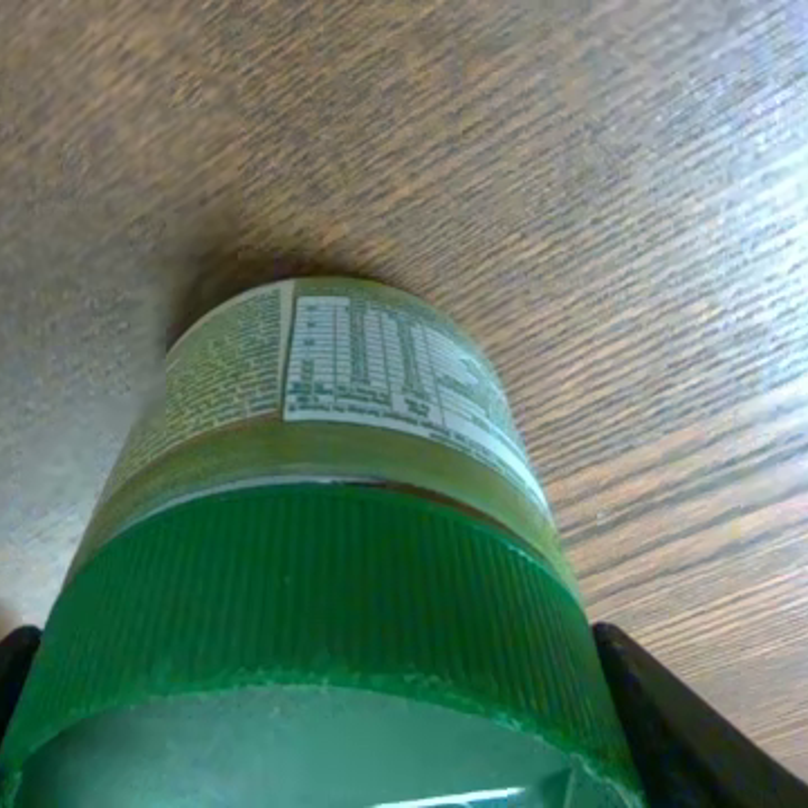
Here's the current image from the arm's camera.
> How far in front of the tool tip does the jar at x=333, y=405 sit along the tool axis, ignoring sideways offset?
About 0.8 cm along the axis.
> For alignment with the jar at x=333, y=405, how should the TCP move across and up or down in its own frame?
Go 0.4 cm to the right and 3.4 cm up.
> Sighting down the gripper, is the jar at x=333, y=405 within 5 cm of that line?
yes
